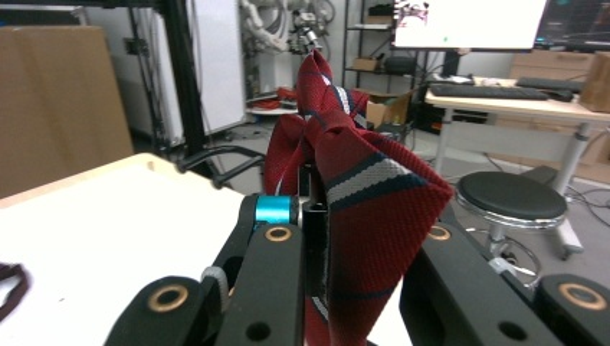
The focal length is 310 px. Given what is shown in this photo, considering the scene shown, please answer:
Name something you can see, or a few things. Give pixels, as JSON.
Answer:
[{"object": "red striped bow tie", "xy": [346, 179]}]

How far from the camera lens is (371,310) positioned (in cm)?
7.2

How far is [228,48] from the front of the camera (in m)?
2.363

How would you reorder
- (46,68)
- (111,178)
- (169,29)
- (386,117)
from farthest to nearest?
1. (386,117)
2. (46,68)
3. (169,29)
4. (111,178)

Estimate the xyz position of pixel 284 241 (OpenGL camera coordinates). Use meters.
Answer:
(-0.005, -0.015, -0.068)

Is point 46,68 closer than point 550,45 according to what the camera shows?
No

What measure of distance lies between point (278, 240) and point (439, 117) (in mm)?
2856

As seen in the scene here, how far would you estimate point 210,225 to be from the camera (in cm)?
49.7

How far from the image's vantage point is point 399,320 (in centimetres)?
34.3

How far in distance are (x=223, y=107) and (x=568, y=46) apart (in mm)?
2117

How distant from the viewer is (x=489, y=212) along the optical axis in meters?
0.945

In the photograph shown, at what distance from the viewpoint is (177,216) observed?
51.9cm

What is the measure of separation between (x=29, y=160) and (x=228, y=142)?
4.095 feet

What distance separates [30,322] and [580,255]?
6.012 feet

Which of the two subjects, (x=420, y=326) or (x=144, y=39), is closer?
(x=420, y=326)

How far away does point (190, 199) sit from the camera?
22.26 inches

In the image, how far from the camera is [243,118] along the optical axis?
271.4cm

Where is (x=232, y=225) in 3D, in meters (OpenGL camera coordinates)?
(-0.116, -0.085, -0.496)
